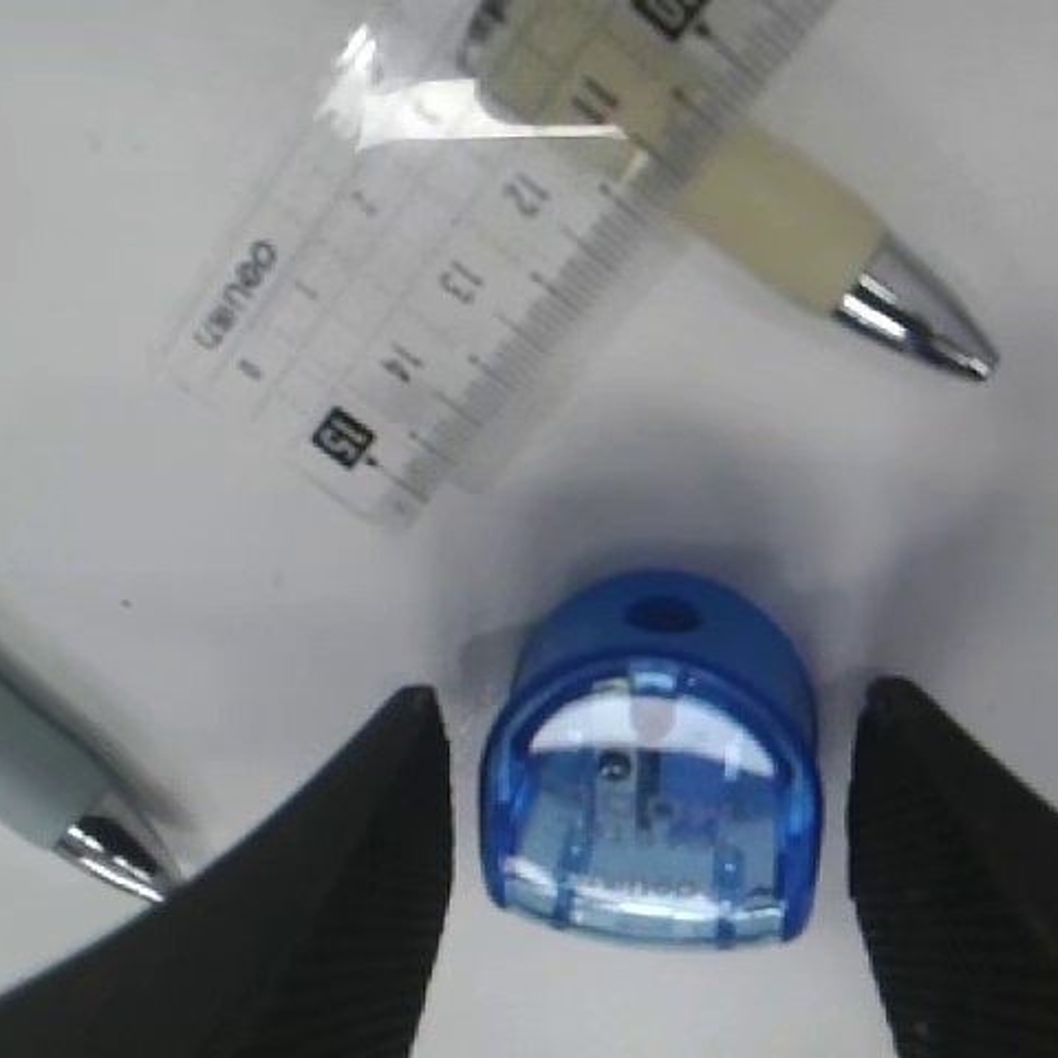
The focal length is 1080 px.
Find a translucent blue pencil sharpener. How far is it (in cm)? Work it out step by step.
Position in the image: (651, 776)
Endpoints: (644, 943), (662, 571)
Apparent size = √((662 − 644)² + (943 − 571)²) = 372 px
Real size ≈ 4.1 cm
Distance from the camera = focal length × real size ÷ apparent size = 1080 × 4.1 ÷ 372 = 11.9 cm
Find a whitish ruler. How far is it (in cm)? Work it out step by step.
Position in the image: (424, 252)
Endpoints: (337, 61), (613, 277)
Apparent size = √((613 − 337)² + (277 − 61)²) = 350 px
Real size ≈ 3.0 cm
Distance from the camera = focal length × real size ÷ apparent size = 1080 × 3.0 ÷ 350 = 9.3 cm
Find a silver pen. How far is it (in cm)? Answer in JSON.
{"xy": [23, 770], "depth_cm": 13.1}
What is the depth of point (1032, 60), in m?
0.097
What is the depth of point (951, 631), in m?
0.121
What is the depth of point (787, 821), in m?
0.113
